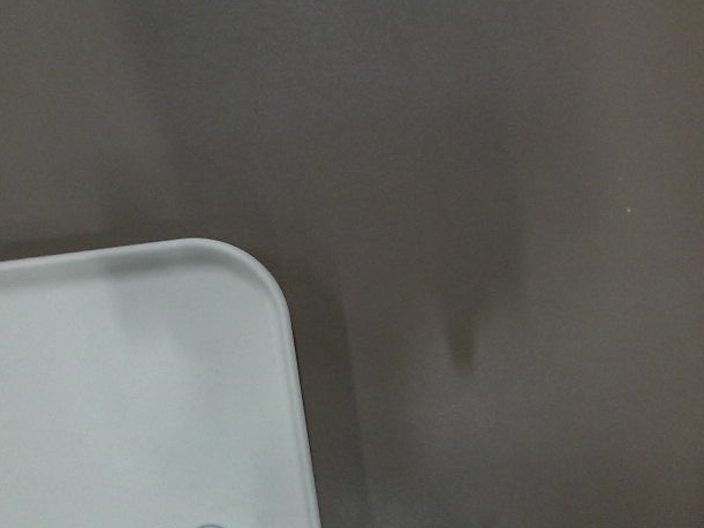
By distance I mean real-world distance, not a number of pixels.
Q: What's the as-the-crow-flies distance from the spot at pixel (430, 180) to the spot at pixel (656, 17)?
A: 4.0 inches
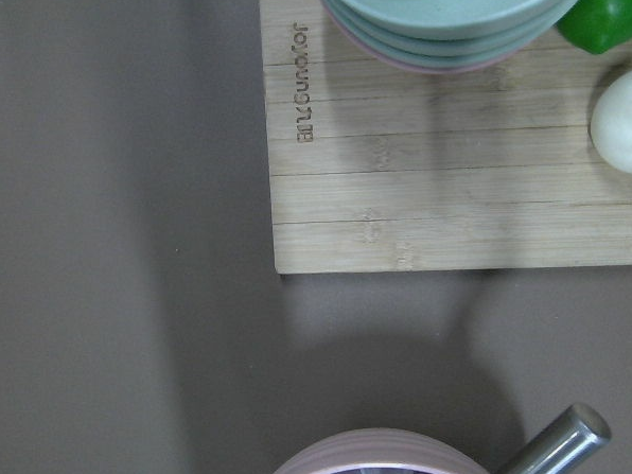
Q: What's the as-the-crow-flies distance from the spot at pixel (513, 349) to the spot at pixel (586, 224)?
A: 3.7 inches
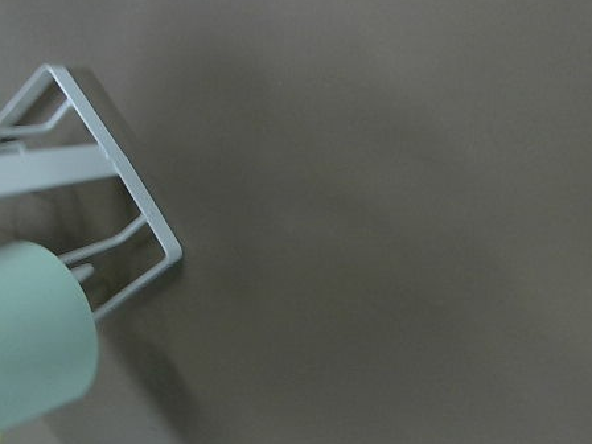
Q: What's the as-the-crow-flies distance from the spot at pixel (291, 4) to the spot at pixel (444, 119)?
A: 3.6 inches
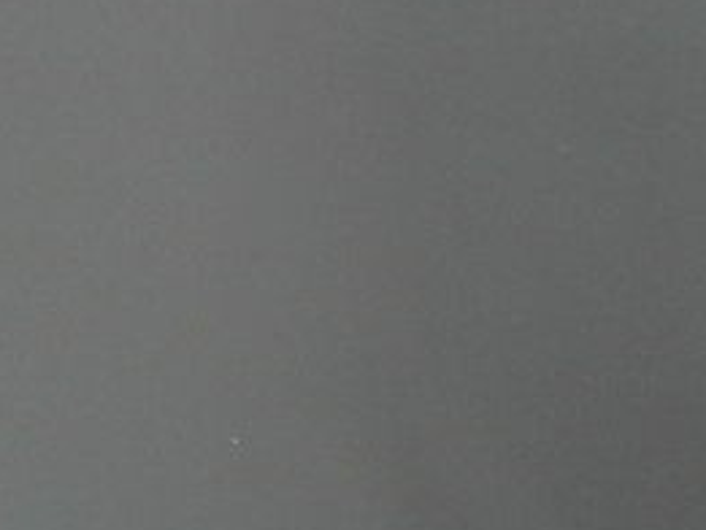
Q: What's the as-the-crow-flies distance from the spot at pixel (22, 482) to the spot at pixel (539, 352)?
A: 7.1 inches
